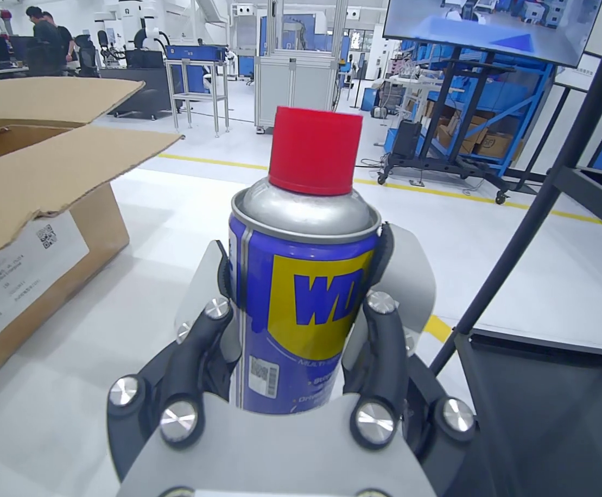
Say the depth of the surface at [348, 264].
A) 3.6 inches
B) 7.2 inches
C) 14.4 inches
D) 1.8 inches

A)

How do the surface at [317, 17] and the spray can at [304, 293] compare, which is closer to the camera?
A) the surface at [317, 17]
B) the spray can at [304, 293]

B)

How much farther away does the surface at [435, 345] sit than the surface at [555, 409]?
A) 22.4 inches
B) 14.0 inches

A)

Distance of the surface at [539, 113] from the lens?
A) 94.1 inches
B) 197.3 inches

A)

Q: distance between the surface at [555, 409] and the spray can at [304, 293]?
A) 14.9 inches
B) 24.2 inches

B)

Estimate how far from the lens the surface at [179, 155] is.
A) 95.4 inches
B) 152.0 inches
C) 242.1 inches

A)

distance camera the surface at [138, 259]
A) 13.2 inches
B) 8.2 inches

A)

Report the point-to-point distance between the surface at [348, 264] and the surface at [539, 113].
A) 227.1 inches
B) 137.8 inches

B)

